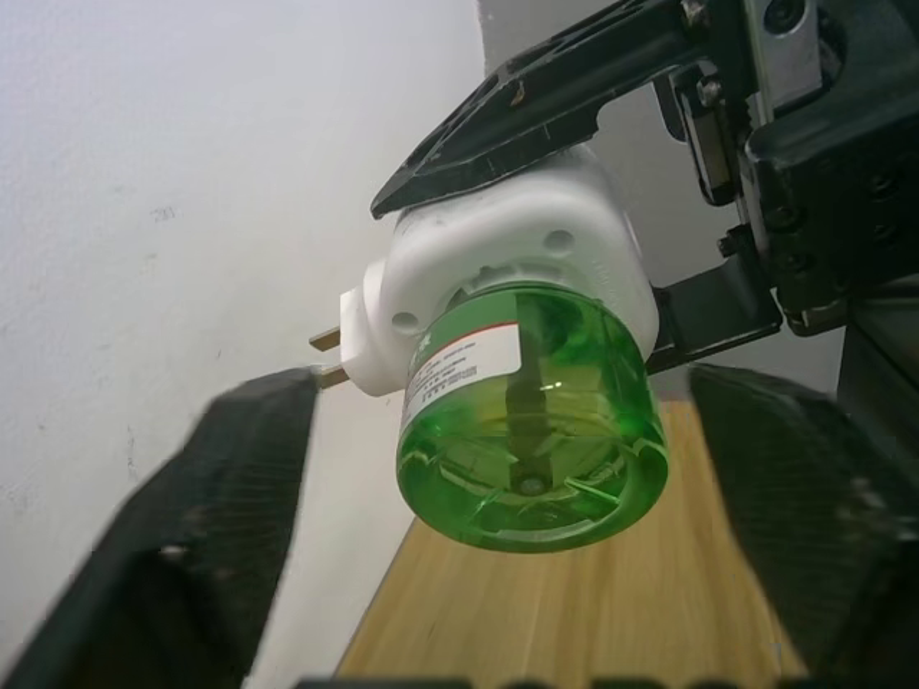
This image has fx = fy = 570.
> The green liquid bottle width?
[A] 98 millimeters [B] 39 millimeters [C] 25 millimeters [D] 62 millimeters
B
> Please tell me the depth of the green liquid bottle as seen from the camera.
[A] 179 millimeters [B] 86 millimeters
B
